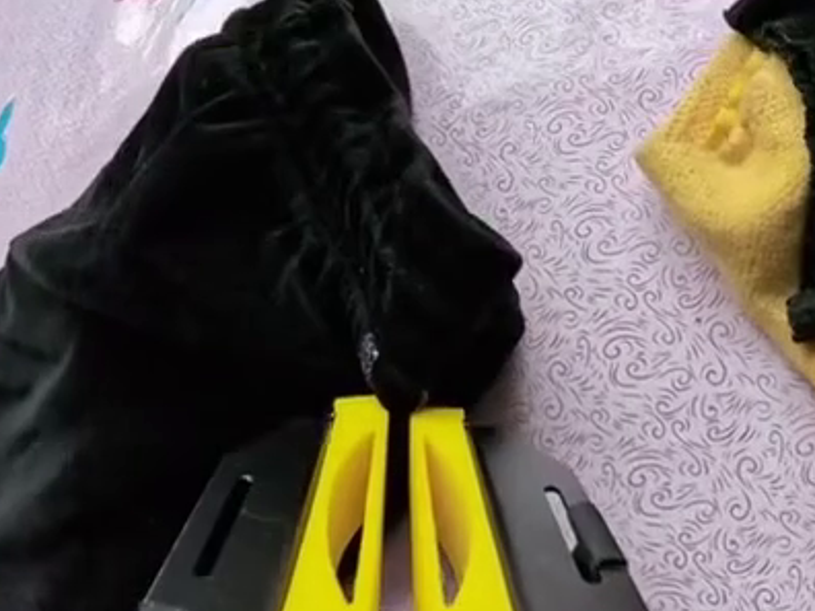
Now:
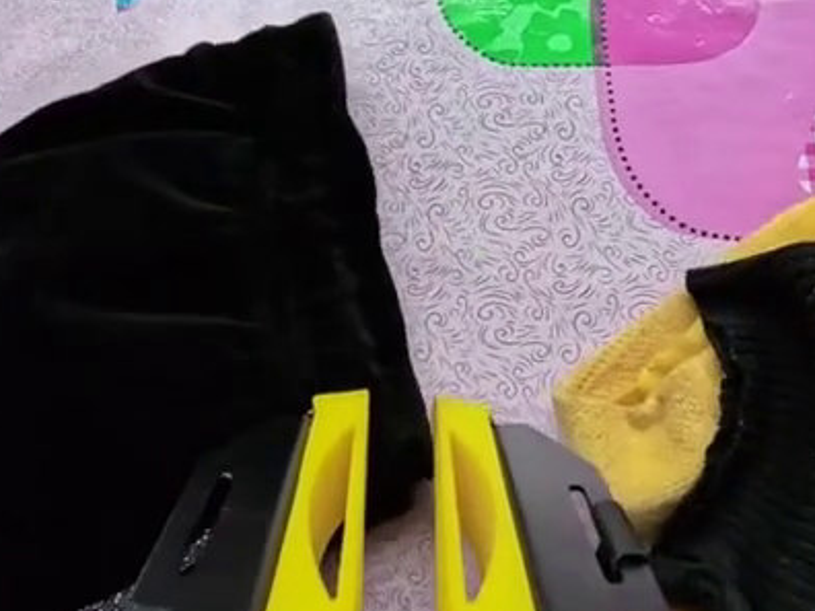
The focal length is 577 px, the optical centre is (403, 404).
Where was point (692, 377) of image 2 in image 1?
[763, 84]
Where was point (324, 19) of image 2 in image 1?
out of view
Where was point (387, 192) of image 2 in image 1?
[437, 65]
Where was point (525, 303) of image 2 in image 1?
[588, 104]
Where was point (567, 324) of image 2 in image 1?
[633, 106]
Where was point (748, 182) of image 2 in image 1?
out of view
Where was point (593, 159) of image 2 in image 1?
out of view
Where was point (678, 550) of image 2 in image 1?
out of view
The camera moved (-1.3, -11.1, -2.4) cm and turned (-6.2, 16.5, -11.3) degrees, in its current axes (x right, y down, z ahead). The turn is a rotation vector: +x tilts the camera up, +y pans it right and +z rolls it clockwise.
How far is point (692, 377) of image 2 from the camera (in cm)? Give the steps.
In image 1: (763, 84)
Lens distortion: too large to triangulate
Depth: about 23.0 cm
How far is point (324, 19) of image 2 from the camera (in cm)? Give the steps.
In image 1: out of view, so can't triangulate
Depth: about 29.0 cm
